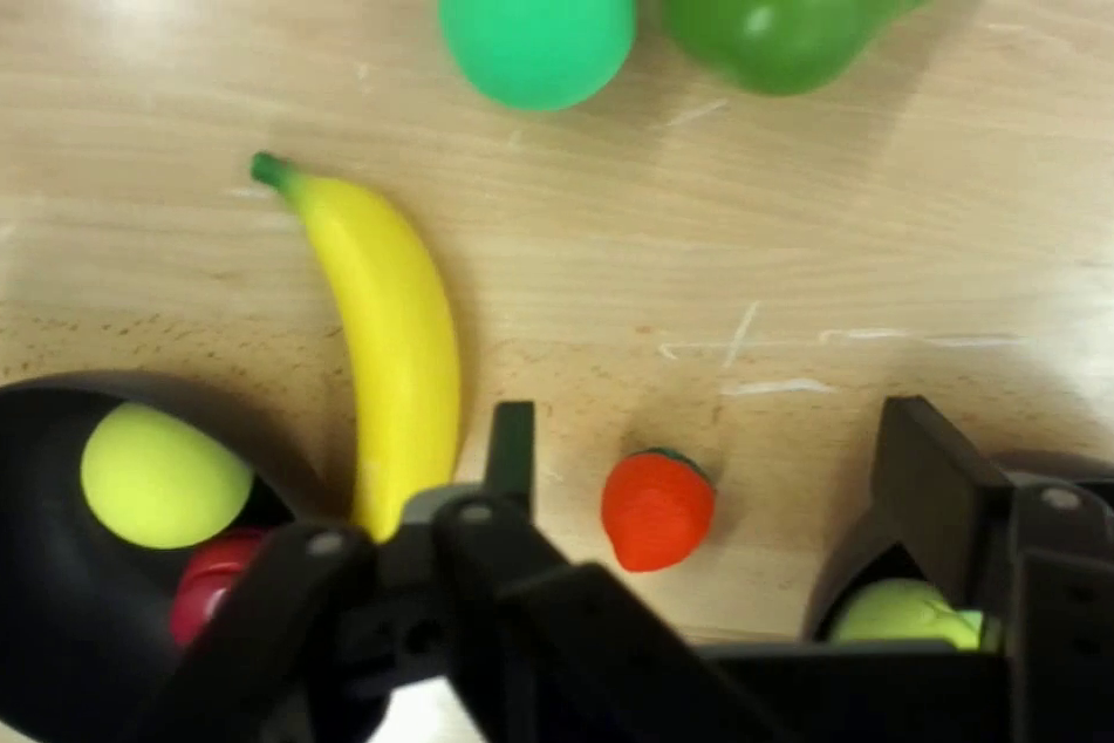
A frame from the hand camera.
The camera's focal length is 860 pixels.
Query: Find the distance between the banana @ (400, 340) and the camera.
A. 950 mm B. 175 mm C. 307 mm D. 540 mm
Result: C
Query: What's the grasp width for the red strawberry @ (656, 512)?
A. 27 mm B. 45 mm
Result: B
Query: Checking: how far is the red strawberry @ (656, 512) from my camera right now?
A. 322 mm B. 591 mm
Result: A
